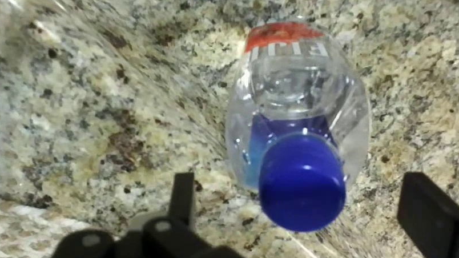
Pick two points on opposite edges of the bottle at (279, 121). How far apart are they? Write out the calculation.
True size ≈ 6.8 cm
Endpoints: (228, 107), (367, 145)
Apparent size = √((367 − 228)² + (145 − 107)²) = 144 px
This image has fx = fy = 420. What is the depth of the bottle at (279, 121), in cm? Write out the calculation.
Depth = focal length × true size ÷ apparent size = 420 × 6.8 ÷ 144 = 19.8 cm
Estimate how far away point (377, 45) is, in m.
0.291
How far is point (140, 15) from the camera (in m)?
0.300
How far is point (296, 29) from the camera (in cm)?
24.1
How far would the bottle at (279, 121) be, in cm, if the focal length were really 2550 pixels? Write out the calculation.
Depth = focal length × true size ÷ apparent size = 2550 × 6.8 ÷ 144 = 120.4 cm
